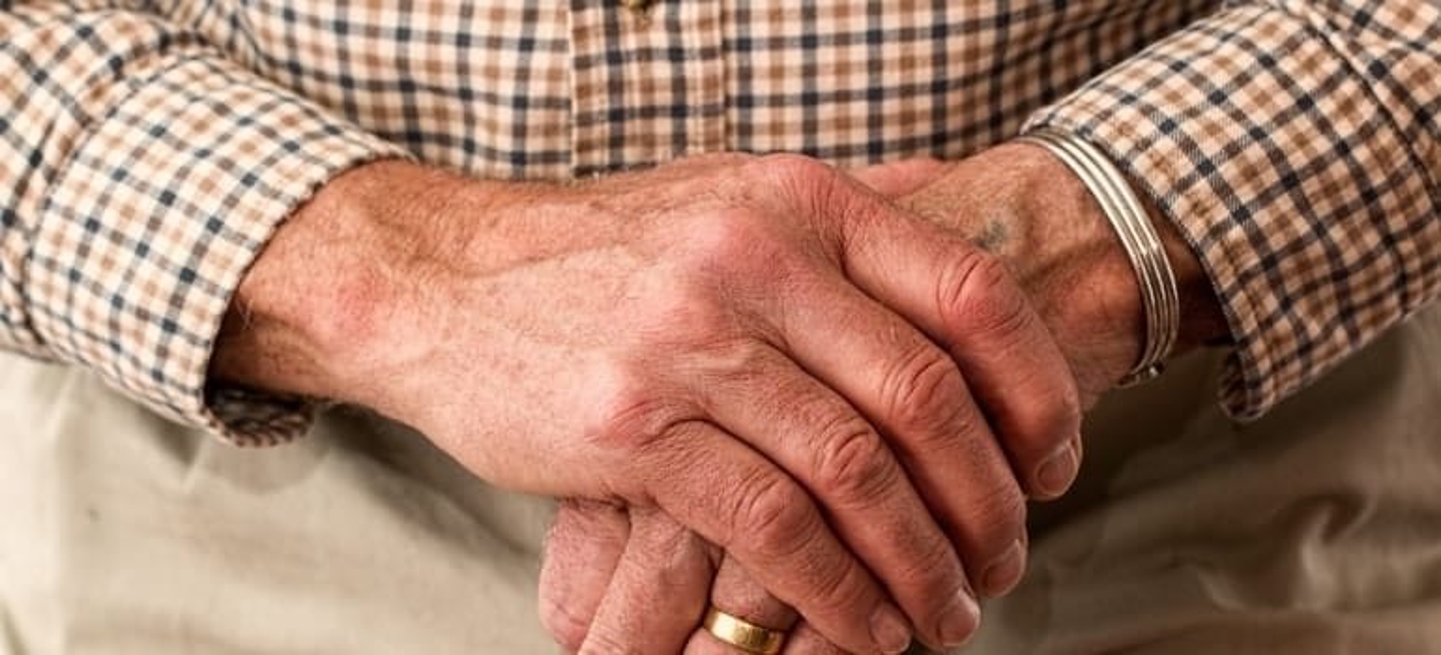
Input: The stacked metal bracelet at (1131, 242): how long?
A: 0.044 meters B: 0.065 meters
Output: B
Input: What distance separates the stacked metal bracelet at (1131, 242) from the camera?
A: 2.883 meters B: 1.430 meters C: 0.710 meters
Output: C
